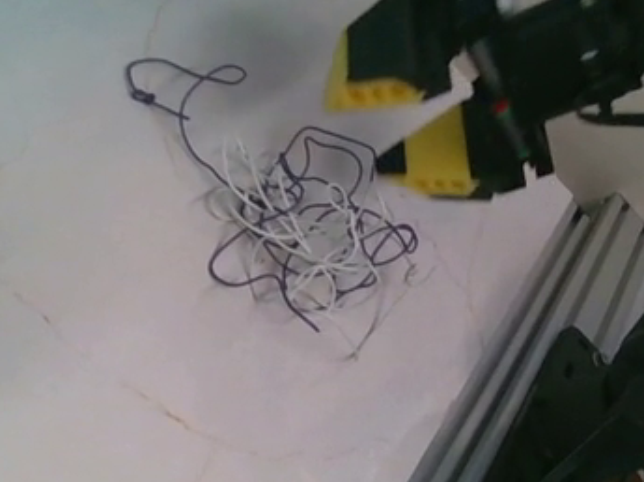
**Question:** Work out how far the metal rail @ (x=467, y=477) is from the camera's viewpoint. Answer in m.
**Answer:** approximately 0.426 metres

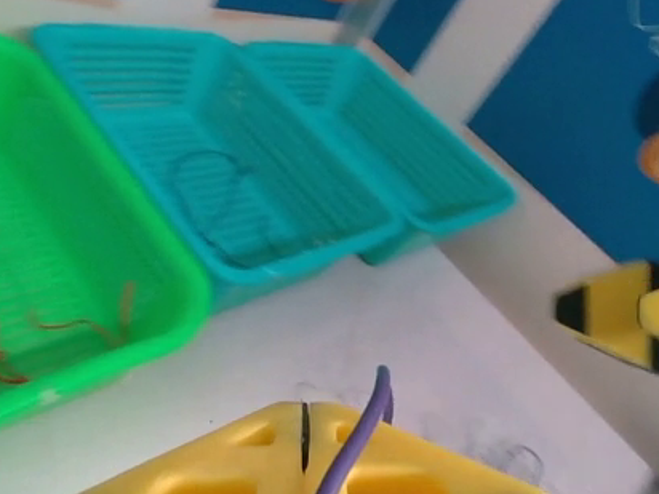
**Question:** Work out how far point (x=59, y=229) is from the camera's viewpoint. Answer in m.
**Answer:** approximately 0.534 metres

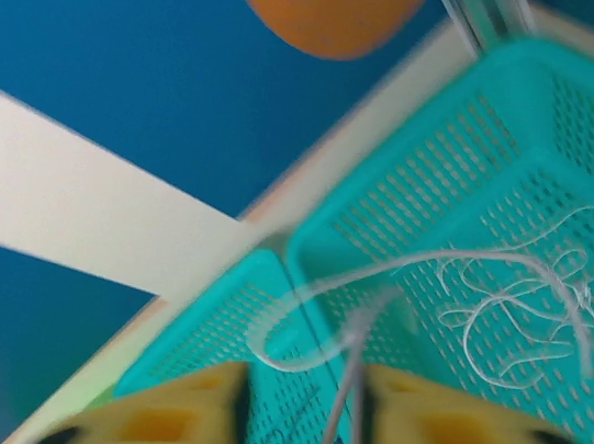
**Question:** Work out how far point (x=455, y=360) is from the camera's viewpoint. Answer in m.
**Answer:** approximately 0.359 metres

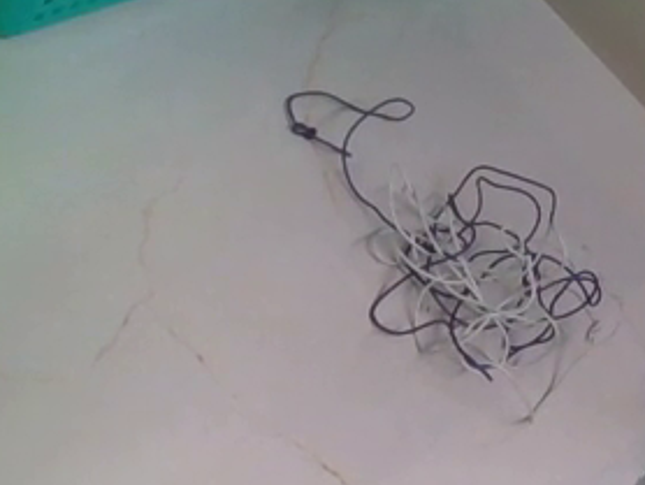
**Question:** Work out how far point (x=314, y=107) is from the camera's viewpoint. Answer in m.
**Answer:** approximately 0.516 metres

